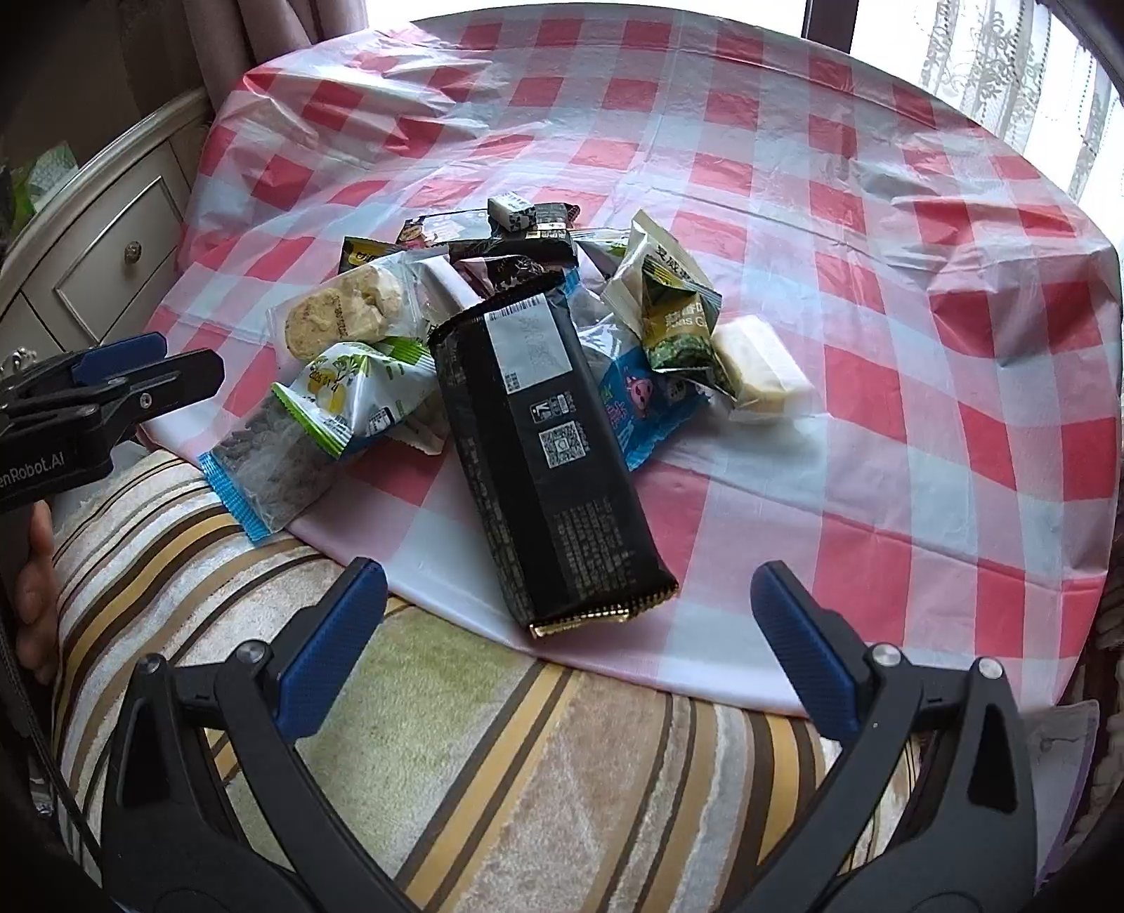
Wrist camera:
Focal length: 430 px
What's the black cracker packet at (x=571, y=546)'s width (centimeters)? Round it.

~5 cm.

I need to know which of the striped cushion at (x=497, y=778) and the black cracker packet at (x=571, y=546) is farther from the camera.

The black cracker packet.

